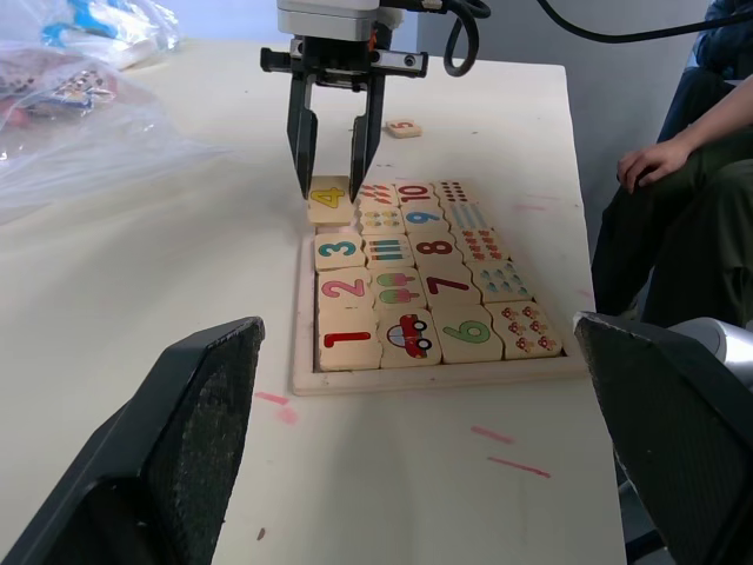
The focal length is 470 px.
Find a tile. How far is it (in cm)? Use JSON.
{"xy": [468, 340], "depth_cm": 21.4}
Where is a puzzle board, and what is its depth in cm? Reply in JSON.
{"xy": [417, 299], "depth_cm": 23.7}
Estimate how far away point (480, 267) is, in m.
0.262
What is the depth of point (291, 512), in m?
0.152
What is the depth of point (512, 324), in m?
0.223
